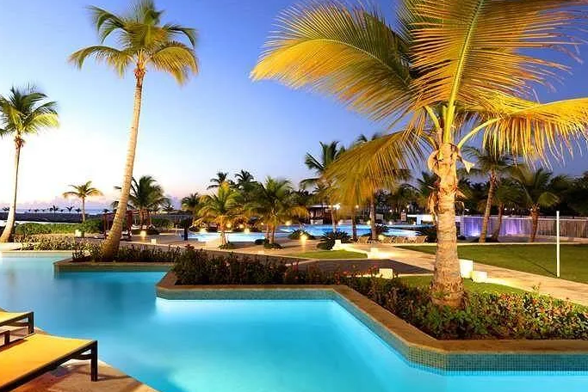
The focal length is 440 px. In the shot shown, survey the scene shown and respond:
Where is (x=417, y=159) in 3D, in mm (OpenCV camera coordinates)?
(1984, -593, 7469)

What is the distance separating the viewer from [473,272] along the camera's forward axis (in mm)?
10304

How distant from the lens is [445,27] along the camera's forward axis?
219 inches

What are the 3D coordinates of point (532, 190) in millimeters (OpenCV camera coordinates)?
(11383, -259, 22803)

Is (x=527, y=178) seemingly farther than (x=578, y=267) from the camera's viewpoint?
Yes

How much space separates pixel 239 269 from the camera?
9450 millimetres

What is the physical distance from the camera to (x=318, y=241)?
21288 mm

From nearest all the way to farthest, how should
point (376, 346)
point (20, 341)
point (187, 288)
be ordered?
point (20, 341) → point (376, 346) → point (187, 288)

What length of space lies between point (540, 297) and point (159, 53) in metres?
11.2

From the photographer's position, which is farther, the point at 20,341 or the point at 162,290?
the point at 162,290

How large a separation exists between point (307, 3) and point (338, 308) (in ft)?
16.9

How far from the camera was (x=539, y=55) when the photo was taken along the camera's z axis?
579 cm

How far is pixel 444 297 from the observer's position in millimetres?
6515

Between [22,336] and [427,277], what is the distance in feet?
29.4

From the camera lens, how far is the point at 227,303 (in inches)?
328

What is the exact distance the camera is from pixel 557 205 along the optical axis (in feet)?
76.3

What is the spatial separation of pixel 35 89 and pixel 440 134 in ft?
64.8

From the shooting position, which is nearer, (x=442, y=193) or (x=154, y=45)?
(x=442, y=193)

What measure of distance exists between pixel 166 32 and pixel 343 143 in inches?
500

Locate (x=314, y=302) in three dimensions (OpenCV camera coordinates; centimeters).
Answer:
(38, 206, 863)

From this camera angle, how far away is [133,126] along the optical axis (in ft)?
41.9

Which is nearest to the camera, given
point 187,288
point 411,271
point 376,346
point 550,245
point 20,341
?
point 20,341

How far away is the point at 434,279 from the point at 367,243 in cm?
1300
